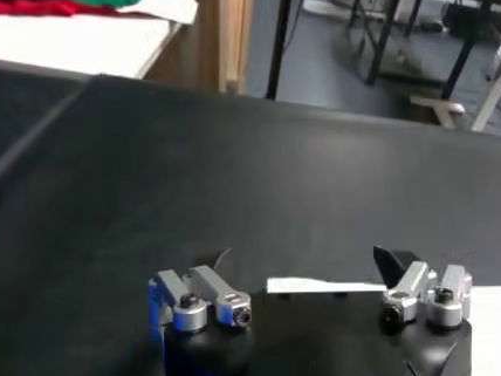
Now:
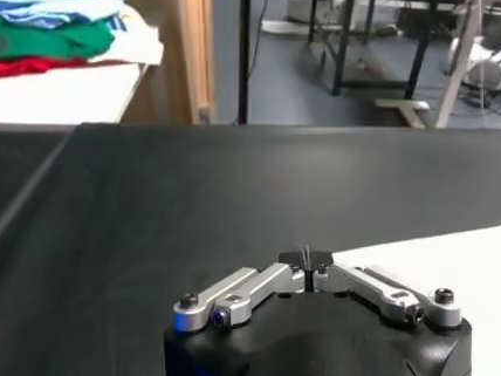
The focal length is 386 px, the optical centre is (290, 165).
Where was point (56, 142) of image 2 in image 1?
[70, 90]
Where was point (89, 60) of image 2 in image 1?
[118, 9]
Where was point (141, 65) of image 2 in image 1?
[171, 22]
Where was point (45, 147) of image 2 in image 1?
[56, 93]
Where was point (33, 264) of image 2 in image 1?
[19, 219]
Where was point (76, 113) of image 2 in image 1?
[96, 63]
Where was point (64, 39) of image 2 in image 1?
out of view
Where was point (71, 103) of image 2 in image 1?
[93, 52]
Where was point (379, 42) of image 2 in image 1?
[422, 37]
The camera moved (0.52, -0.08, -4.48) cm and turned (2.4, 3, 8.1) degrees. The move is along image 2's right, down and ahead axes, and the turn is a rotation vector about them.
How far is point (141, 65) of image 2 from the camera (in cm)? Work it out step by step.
Match in image 1: (171, 22)
Lens distortion: small
With the camera's turn undone = (171, 22) rotated by (-2.4, -3, -8.1) degrees = (132, 57)
Disparity in x = 132 − 141 = -9 px, too small to triangulate
Estimated depth ≈ 69.1 cm
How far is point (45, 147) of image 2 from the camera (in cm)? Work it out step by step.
Match in image 1: (56, 93)
Lens distortion: small
With the camera's turn undone = (56, 93) rotated by (-2.4, -3, -8.1) degrees = (22, 143)
Disparity in x = 22 − 45 = -23 px
Pixels from centre = 22 − 290 = -268 px
Depth = (focal length × move right − pixels from centre × move ahead) ÷ disparity = (386 × 0.52 − (-268) × (-4.48)) ÷ (-23) = (200.72 − 1200.64) ÷ (-23) = -999.92 ÷ (-23) = 43.5 cm
